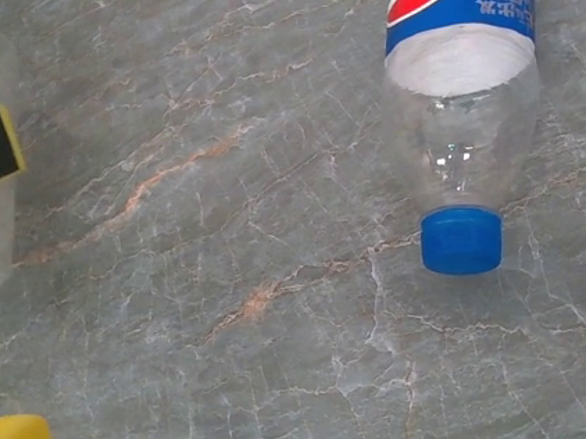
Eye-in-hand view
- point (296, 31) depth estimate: 13.0 inches
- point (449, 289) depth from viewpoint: 9.0 inches
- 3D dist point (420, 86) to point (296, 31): 5.5 inches
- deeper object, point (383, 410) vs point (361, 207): point (361, 207)
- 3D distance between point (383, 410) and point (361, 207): 3.7 inches
